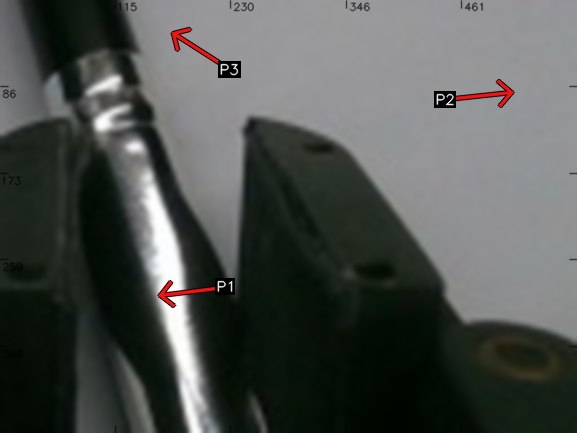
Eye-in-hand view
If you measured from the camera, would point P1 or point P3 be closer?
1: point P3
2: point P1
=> 2
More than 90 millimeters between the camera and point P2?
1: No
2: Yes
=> 2
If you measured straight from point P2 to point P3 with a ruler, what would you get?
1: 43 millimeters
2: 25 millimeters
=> 1
